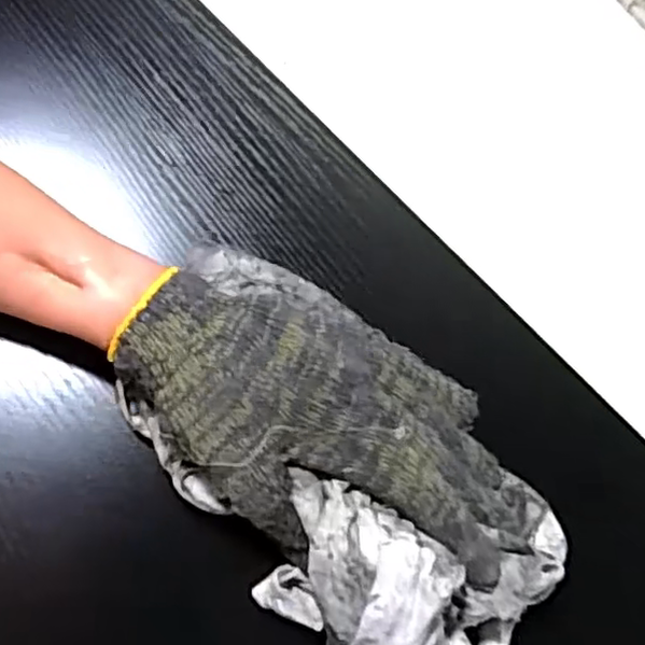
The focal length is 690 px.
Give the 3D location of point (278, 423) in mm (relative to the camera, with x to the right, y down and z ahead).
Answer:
(-20, 37, 278)

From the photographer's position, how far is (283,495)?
0.283 metres

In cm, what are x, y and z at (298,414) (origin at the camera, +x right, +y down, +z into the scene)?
(-1.2, 3.4, 27.9)

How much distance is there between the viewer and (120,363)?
0.957 feet

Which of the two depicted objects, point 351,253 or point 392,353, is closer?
point 392,353

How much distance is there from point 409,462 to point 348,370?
41 millimetres

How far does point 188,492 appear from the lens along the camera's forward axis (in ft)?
0.986

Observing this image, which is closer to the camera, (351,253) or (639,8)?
(351,253)

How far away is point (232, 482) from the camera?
10.99 inches

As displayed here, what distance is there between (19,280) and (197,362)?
0.093 m

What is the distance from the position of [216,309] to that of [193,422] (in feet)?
0.161

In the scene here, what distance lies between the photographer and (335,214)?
37.7 cm

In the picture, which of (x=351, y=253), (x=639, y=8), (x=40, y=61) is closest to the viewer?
(x=351, y=253)

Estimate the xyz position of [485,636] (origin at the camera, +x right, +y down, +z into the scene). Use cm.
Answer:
(5.7, 11.7, 30.2)

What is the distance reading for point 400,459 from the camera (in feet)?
0.935

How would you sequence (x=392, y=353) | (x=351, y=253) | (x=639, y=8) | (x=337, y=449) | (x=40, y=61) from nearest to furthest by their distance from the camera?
(x=337, y=449)
(x=392, y=353)
(x=351, y=253)
(x=40, y=61)
(x=639, y=8)

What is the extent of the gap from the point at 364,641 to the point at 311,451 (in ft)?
0.216

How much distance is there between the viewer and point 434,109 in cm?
138.5

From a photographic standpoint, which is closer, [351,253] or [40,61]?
[351,253]

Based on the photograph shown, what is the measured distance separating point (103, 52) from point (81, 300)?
357 mm

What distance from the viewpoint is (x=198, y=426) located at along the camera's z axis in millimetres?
277

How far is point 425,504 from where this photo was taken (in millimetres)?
285

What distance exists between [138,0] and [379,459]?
15.90 inches
